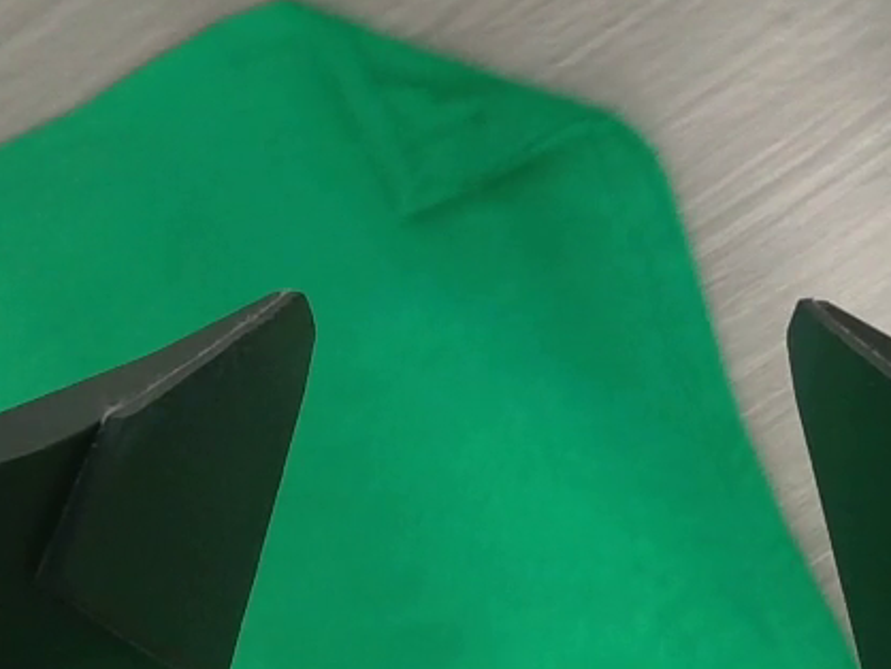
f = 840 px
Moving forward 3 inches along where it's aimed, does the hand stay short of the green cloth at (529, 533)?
nope
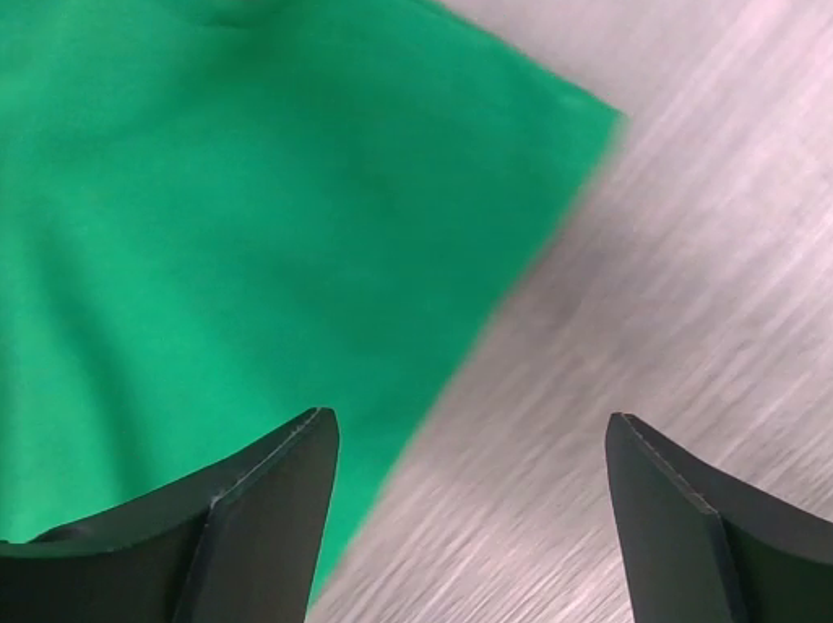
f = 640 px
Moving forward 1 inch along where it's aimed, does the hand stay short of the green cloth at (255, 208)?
yep
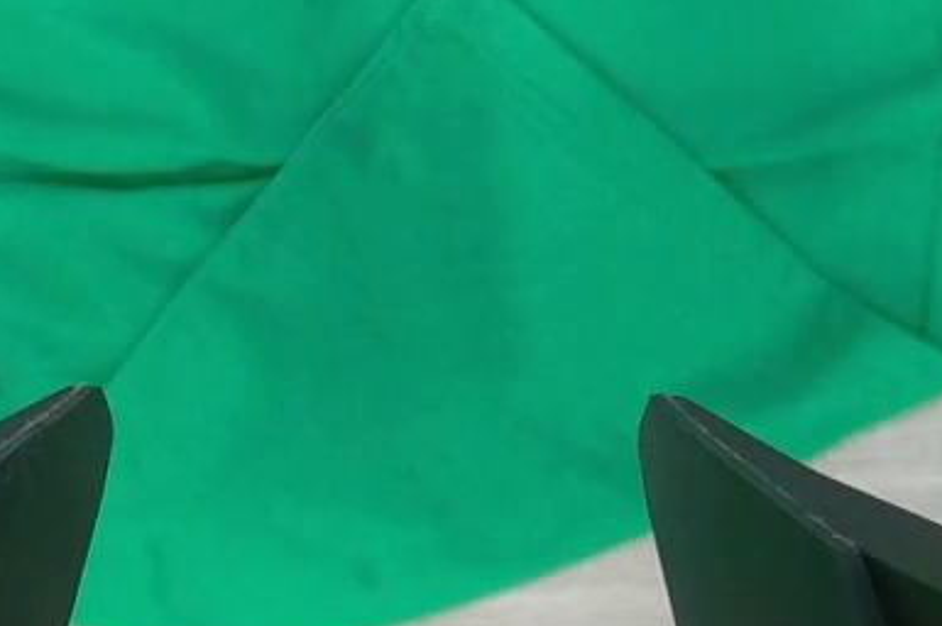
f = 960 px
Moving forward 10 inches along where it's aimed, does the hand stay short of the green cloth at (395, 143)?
nope
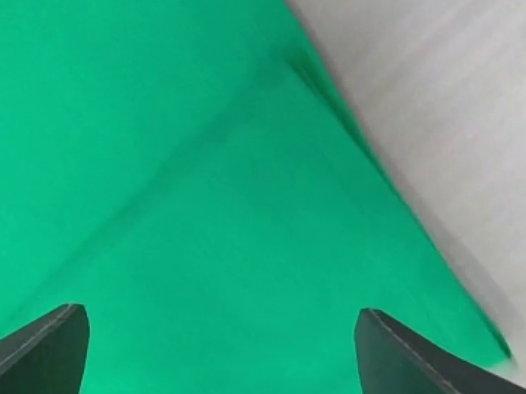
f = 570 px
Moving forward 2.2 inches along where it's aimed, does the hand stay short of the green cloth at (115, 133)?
yep
